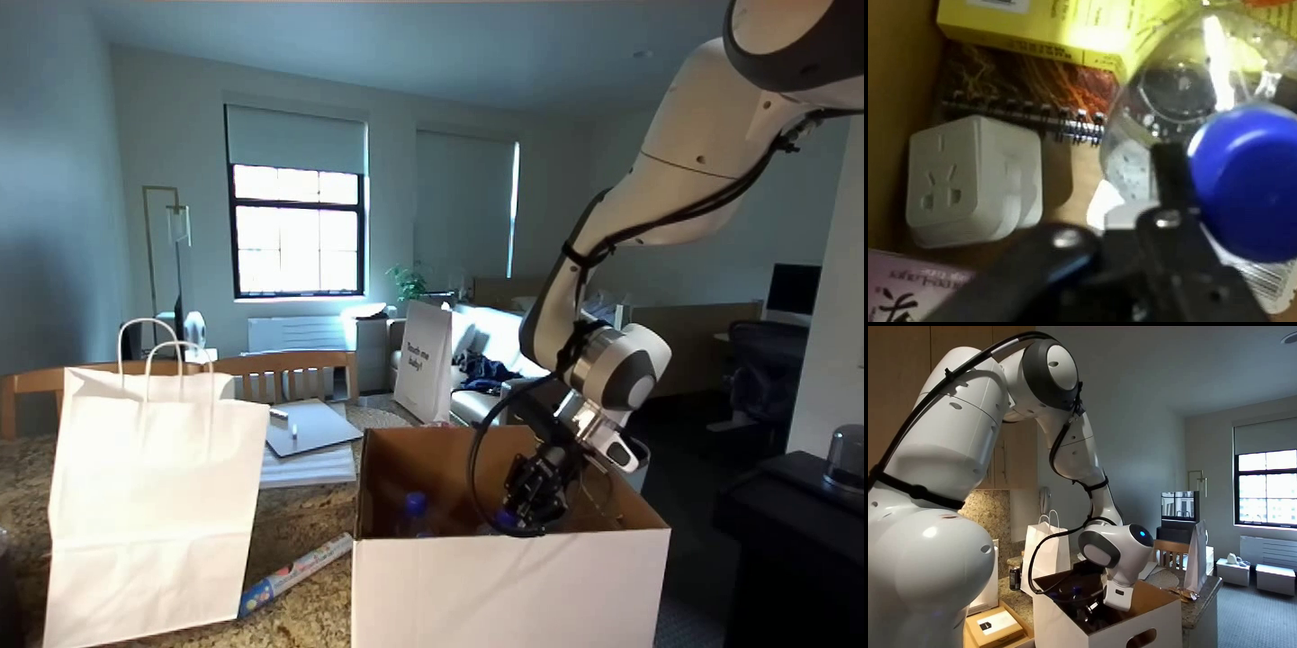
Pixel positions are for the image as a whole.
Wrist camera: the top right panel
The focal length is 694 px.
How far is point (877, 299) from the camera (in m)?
0.258
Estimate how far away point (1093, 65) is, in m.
0.322
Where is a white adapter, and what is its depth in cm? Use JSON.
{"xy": [973, 181], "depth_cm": 27.2}
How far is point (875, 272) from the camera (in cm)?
26.0
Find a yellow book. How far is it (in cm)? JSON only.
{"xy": [1087, 9], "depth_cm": 30.9}
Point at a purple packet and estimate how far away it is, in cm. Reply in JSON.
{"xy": [887, 312], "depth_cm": 25.7}
